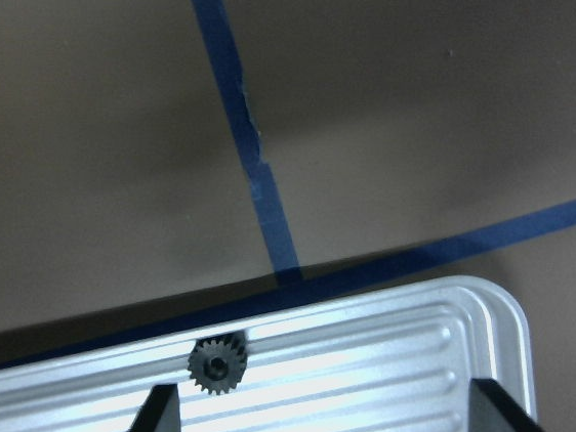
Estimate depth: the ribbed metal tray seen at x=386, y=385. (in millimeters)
195
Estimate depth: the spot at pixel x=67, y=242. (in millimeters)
180
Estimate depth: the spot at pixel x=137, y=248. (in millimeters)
181
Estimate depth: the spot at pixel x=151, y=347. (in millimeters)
183
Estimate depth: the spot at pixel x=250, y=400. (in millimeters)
195
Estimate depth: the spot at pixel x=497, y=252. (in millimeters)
185
